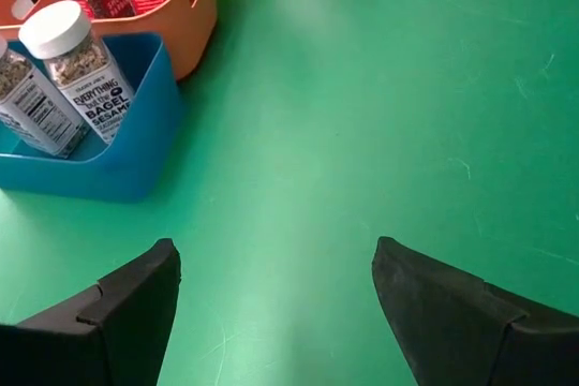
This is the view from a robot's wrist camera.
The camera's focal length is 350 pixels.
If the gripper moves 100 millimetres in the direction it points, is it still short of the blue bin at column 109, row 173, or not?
yes
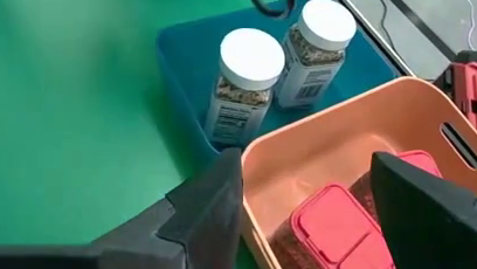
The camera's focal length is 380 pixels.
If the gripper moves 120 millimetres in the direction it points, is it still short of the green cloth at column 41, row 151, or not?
yes
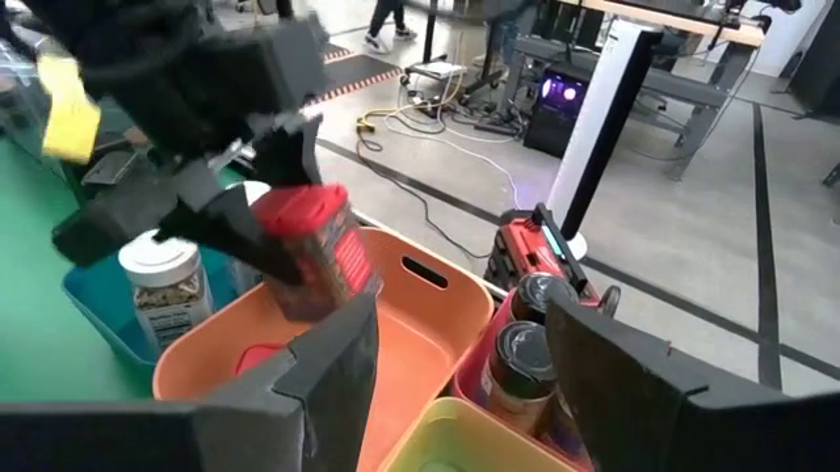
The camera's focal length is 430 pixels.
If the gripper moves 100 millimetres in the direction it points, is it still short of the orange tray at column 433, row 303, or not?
yes
